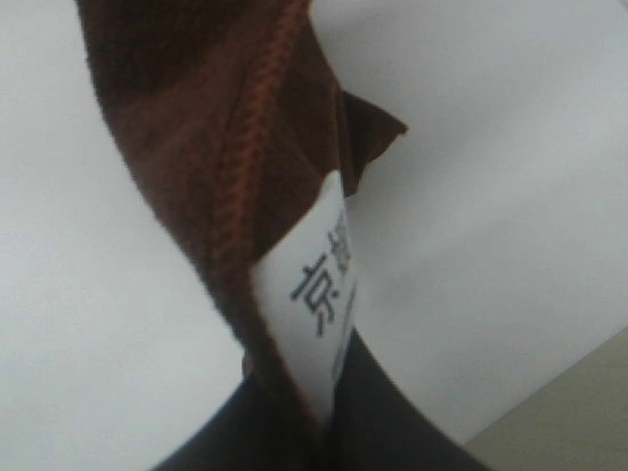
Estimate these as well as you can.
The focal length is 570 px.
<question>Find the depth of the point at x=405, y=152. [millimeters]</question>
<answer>About 338 millimeters.</answer>
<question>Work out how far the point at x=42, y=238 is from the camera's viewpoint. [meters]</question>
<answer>About 0.303 meters.</answer>
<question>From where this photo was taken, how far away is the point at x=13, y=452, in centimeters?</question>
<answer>About 28.8 centimeters.</answer>
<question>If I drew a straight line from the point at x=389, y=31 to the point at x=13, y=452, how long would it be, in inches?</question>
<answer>About 12.1 inches.</answer>
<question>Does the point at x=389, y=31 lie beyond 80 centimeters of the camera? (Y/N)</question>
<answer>N.</answer>
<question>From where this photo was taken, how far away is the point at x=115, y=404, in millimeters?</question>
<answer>About 296 millimeters.</answer>
